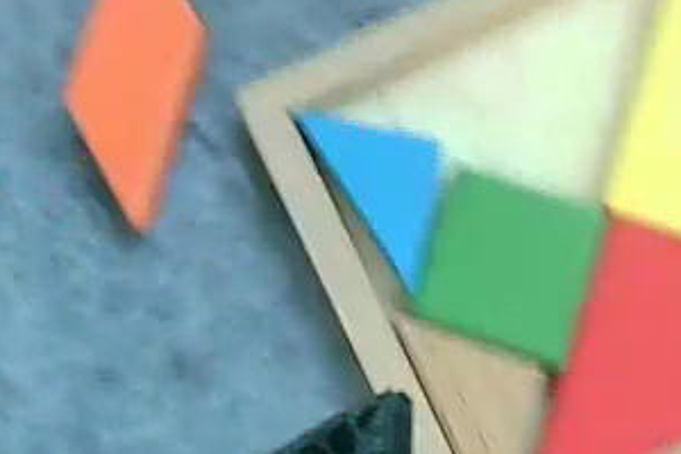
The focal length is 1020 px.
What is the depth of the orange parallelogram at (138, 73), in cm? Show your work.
Physical size ≈ 2.7 cm
Edges: (74, 53), (193, 90)
Size in pixels = √((193 − 74)² + (90 − 53)²) = 125 px
Depth = focal length × physical size / size in pixels = 1020 × 2.7 / 125 = 22.0 cm
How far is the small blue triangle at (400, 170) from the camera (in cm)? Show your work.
Physical size ≈ 2.4 cm
Edges: (351, 205), (439, 145)
Size in pixels = √((439 − 351)² + (205 − 145)²) = 107 px
Depth = focal length × physical size / size in pixels = 1020 × 2.4 / 107 = 22.9 cm
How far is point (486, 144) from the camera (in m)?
0.23
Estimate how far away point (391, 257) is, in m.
0.22
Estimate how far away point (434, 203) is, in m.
0.23
